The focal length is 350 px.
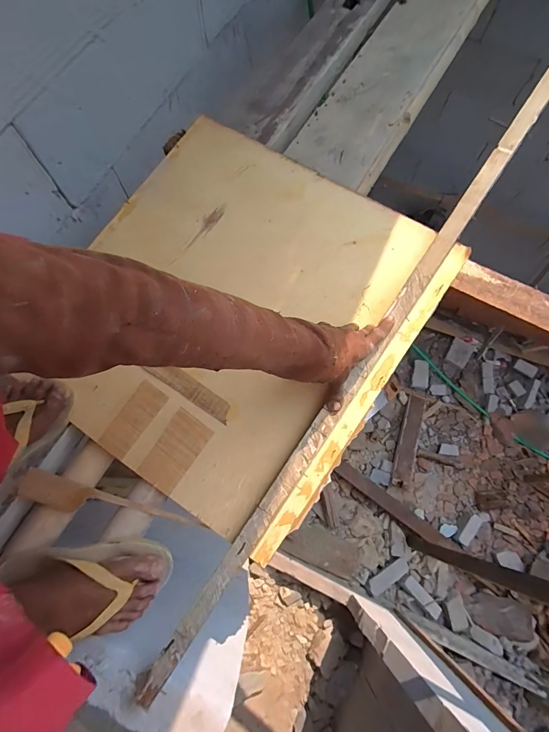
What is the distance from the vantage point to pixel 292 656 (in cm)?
193.5

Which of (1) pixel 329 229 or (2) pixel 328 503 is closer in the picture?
(1) pixel 329 229

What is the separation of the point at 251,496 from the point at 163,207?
0.513m

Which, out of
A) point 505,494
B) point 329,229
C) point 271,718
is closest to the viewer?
point 329,229

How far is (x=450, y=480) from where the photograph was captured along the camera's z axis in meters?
2.323

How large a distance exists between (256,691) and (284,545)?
0.701 metres

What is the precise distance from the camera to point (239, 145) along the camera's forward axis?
655mm

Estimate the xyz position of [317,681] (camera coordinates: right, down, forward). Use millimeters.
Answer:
(233, 1703, 1893)

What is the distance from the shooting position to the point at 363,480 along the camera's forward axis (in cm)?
225.1

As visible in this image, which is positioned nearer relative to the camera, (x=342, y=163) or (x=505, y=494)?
(x=342, y=163)

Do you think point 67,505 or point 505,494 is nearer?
point 67,505

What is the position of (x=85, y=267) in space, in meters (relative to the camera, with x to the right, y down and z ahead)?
(-0.119, -0.062, 0.221)

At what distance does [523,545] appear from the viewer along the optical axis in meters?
2.187

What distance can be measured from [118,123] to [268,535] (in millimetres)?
898

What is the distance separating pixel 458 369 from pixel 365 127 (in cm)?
218.6

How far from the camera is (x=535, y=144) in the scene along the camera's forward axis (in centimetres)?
186.9

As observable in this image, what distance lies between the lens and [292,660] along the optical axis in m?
1.927

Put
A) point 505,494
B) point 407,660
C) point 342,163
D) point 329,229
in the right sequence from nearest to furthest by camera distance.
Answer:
point 329,229 < point 342,163 < point 407,660 < point 505,494

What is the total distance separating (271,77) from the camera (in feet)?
2.710

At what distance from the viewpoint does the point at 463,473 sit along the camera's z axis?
2.333m

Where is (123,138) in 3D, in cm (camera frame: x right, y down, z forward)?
(-34.7, -52.2, 80.7)

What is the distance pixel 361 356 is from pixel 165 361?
0.885 feet

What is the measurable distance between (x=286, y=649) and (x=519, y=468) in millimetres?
1831
